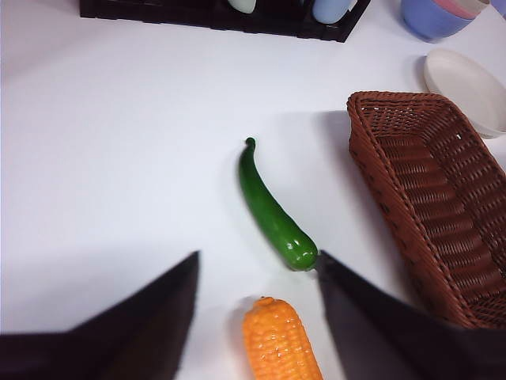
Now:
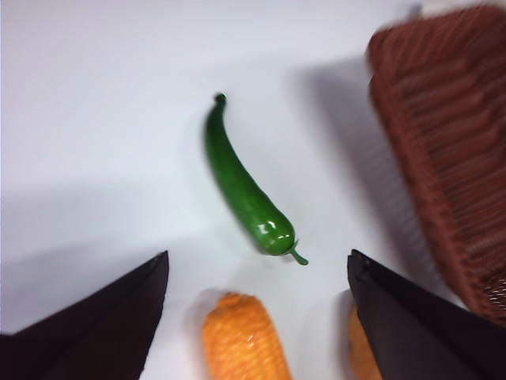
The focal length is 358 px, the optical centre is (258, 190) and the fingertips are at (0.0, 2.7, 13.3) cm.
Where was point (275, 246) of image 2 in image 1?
[301, 262]
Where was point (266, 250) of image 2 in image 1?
[293, 265]
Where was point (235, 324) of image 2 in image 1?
[269, 318]
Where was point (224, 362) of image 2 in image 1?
[261, 350]
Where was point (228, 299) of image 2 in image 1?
[262, 300]
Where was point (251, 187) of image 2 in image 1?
[278, 212]
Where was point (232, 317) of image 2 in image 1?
[266, 313]
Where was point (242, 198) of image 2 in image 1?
[271, 221]
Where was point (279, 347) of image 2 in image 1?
[307, 340]
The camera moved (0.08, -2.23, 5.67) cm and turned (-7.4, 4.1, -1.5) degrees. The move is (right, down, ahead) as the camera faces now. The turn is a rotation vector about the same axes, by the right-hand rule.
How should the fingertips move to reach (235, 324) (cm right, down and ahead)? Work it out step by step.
In image 1: (269, 318)
Lens distortion: small
Without the rotation = (269, 318) rotated by (7.4, -4.1, 1.5) degrees = (241, 268)
Shift in y = 268 - 324 = -56 px
Pixels from centre = 268 - 190 = 78 px
Depth = (focal length * move down - pixels from centre * move ahead) / shift = (358 * (-2.23) - 78 * 5.67) / (-56) = (-798.34 - 442.26) / (-56) = -1240.6 / (-56) = 22.2 cm
Right of the camera = (x - centre x) * depth / focal length = (235 - 258) * 22.2 / 358 = -1.4 cm
Down from the camera = (y - centre y) * depth / focal length = (324 - 190) * 22.2 / 358 = 8.3 cm
From the fingertips = (right, down, depth) - fingertips = (-1.4, 8.3, 22.2) - (0.0, 2.7, 13.3) = (-1.4, 5.6, 8.9) cm
Between the fingers? no
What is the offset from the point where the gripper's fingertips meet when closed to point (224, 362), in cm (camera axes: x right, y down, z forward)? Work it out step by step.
In image 1: (261, 350)
Lens distortion: small
Without the rotation = (261, 350) rotated by (7.4, -4.1, 1.5) degrees = (232, 297)
Shift in y = 297 - 362 = -65 px
Pixels from centre = 297 - 190 = 107 px
Depth = (focal length * move down - pixels from centre * move ahead) / shift = (358 * (-2.23) - 107 * 5.67) / (-65) = (-798.34 - 606.69) / (-65) = -1405.03 / (-65) = 21.6 cm
Right of the camera = (x - centre x) * depth / focal length = (224 - 258) * 21.6 / 358 = -2.1 cm
Down from the camera = (y - centre y) * depth / focal length = (362 - 190) * 21.6 / 358 = 10.4 cm
From the fingertips = (right, down, depth) - fingertips = (-2.1, 10.4, 21.6) - (0.0, 2.7, 13.3) = (-2.1, 7.7, 8.3) cm
Between the fingers? no
